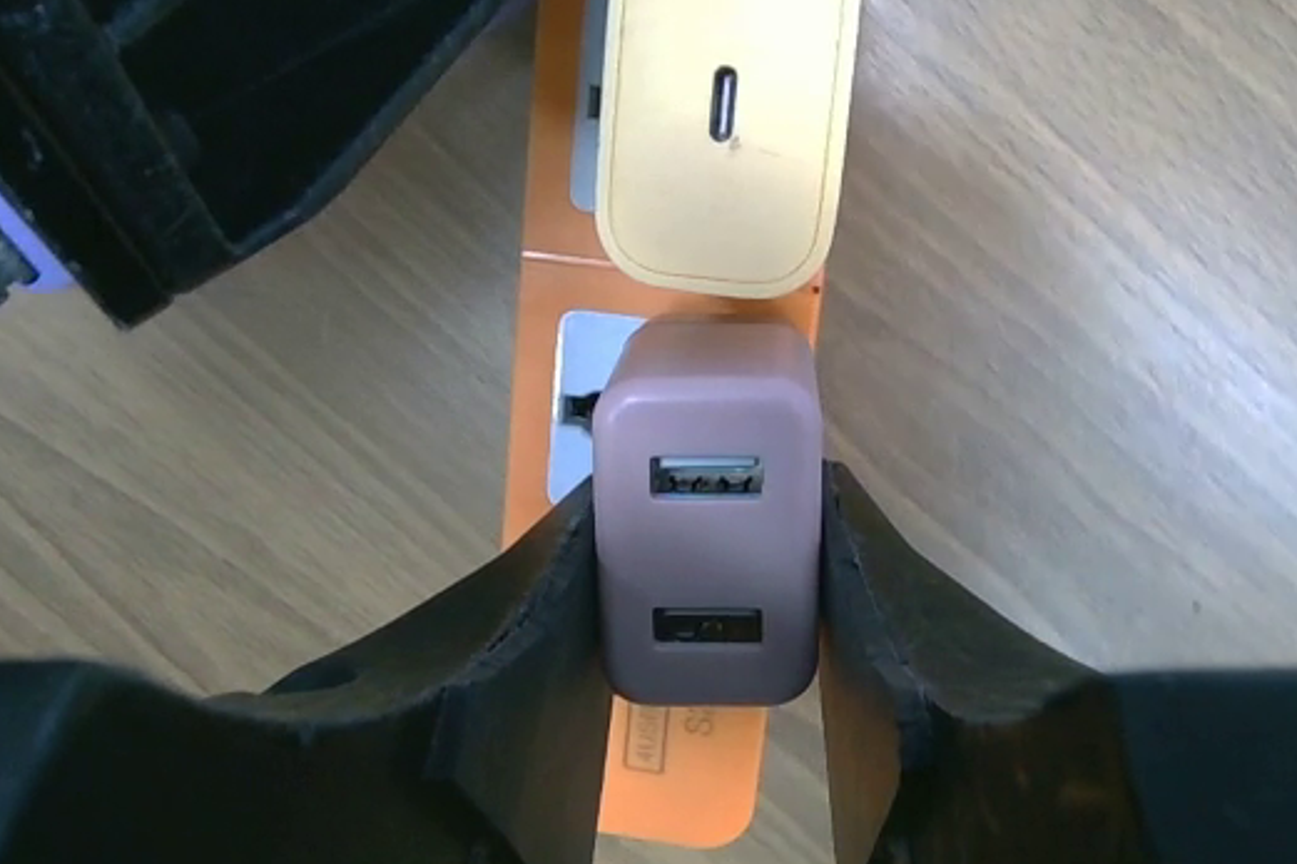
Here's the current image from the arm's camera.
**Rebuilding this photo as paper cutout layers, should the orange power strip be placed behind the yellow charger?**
Yes

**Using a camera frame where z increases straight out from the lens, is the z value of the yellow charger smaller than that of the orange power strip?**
Yes

